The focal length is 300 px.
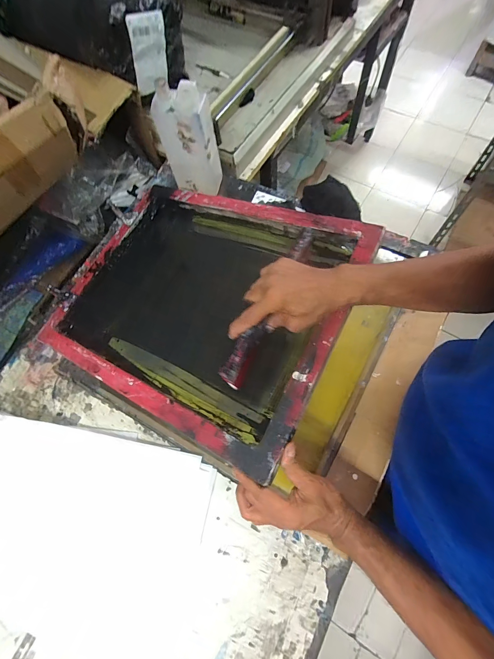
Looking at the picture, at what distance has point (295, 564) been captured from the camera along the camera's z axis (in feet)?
1.510

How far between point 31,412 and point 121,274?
1.011 ft

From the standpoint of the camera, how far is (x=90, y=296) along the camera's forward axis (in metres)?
0.593

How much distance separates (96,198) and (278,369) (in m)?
0.694

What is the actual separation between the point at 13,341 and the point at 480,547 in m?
1.015

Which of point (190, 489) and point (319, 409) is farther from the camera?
point (319, 409)

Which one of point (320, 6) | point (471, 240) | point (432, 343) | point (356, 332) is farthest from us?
point (471, 240)

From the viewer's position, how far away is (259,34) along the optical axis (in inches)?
34.32

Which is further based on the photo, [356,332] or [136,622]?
[356,332]

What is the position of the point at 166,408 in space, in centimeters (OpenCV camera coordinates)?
(-11.6, 11.4, 43.8)

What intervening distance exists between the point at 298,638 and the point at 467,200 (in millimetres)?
1403

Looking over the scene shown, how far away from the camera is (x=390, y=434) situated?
0.510 m

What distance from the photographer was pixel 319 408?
1.906ft

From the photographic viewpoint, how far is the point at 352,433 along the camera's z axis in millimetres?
511

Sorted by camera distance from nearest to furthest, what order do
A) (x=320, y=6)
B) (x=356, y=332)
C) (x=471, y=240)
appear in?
(x=356, y=332)
(x=320, y=6)
(x=471, y=240)

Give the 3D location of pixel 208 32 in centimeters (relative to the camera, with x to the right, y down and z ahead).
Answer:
(-11.5, -89.6, 91.6)

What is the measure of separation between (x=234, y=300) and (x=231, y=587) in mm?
446

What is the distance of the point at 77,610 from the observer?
460 millimetres

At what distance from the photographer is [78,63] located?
2.286 feet

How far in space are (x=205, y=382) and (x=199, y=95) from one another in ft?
1.577

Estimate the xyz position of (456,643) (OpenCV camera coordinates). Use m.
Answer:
(0.195, 0.293, 0.283)

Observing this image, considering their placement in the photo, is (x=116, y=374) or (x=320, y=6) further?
(x=320, y=6)

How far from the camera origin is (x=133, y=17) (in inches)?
25.38
